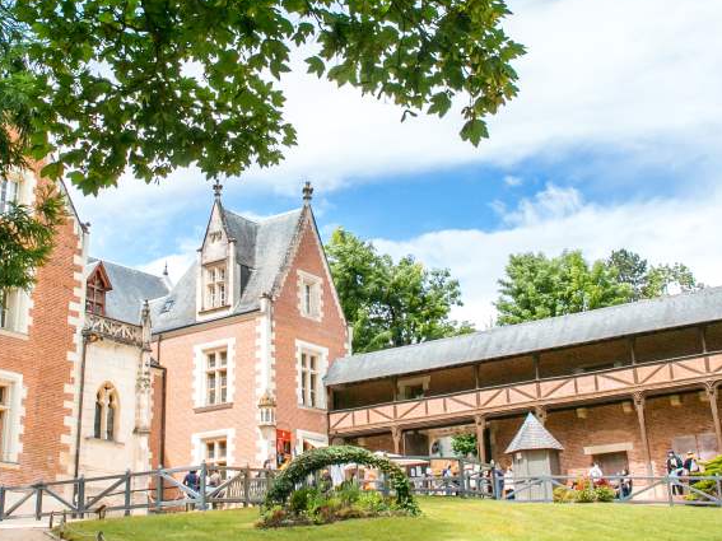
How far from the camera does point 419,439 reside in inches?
1377

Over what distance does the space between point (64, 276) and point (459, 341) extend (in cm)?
1508

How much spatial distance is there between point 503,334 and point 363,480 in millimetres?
14959

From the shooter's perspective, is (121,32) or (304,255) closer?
(121,32)

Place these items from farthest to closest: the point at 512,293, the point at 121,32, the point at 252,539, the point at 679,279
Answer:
1. the point at 679,279
2. the point at 512,293
3. the point at 252,539
4. the point at 121,32

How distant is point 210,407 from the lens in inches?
1268

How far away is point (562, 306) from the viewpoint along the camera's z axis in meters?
45.8

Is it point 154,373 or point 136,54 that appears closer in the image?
point 136,54

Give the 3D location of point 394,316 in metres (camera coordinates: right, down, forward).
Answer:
(1.57, 2.24, 47.36)

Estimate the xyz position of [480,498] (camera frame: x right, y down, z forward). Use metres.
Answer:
(2.74, 5.29, 22.67)

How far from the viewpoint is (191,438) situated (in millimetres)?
32433

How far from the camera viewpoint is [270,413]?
30.8 m

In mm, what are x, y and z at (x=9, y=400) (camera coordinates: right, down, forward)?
(-8347, 3083, 21860)

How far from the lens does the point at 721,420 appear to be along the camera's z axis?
29.1 meters

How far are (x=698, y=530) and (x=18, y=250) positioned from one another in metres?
11.9

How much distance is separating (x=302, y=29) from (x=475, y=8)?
3.93 ft

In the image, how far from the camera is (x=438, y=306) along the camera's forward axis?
47553mm

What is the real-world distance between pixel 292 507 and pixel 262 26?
1108cm

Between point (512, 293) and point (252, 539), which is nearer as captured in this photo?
point (252, 539)

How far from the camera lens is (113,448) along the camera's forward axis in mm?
25618

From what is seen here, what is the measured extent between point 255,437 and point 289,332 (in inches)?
155

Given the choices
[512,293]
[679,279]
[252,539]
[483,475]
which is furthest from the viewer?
[679,279]

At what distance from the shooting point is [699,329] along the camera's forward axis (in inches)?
1142
